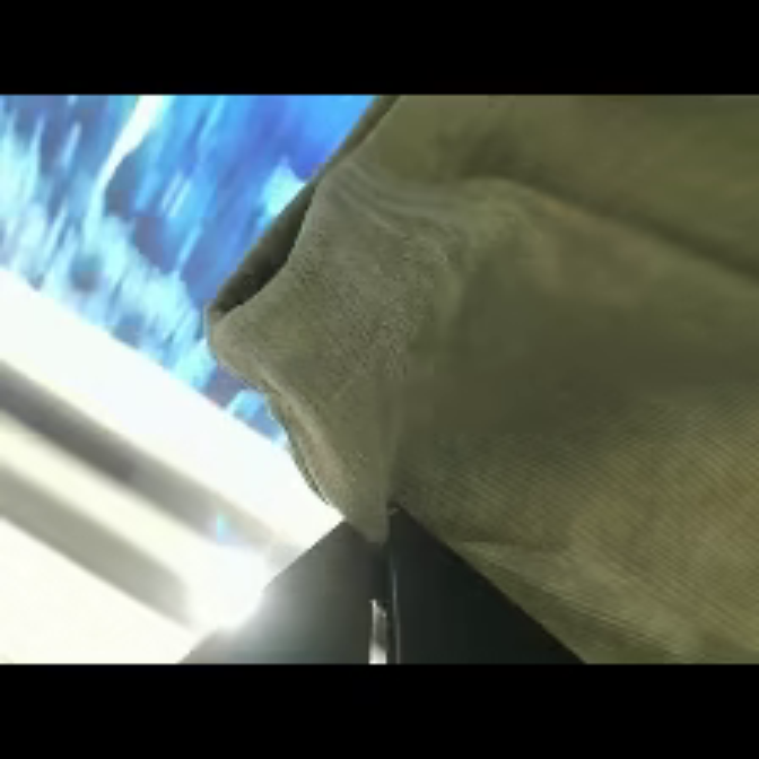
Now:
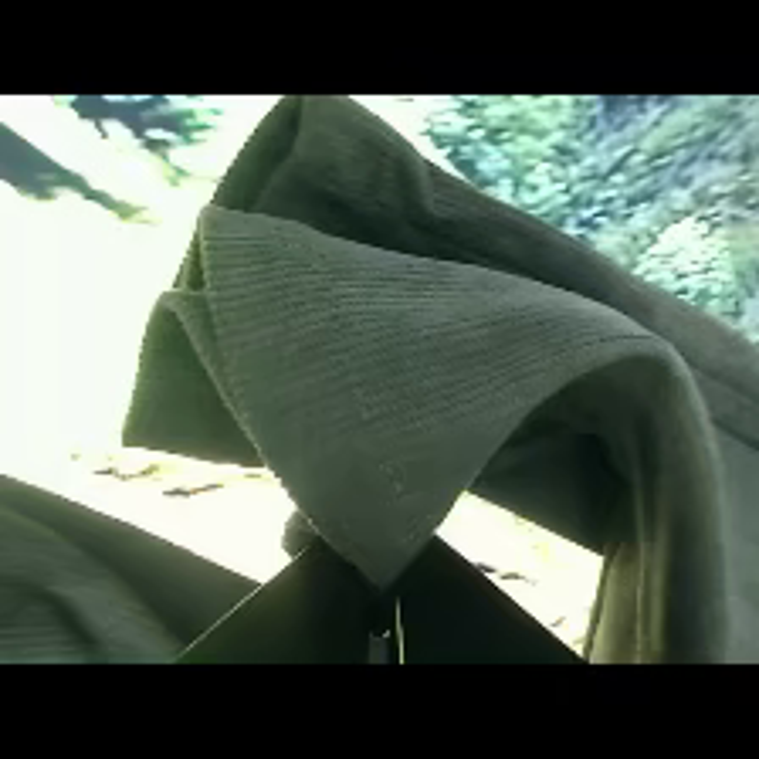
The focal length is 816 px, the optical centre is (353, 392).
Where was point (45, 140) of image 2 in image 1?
out of view
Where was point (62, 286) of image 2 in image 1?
out of view
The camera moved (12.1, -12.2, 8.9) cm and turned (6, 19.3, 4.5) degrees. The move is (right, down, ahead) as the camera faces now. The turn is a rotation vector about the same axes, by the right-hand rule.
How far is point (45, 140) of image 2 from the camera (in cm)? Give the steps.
Same point in image 1: out of view, so can't triangulate
Depth by eye ≈ 18.0 cm
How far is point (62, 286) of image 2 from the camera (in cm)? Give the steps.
Same point in image 1: out of view, so can't triangulate
Depth by eye ≈ 18.4 cm
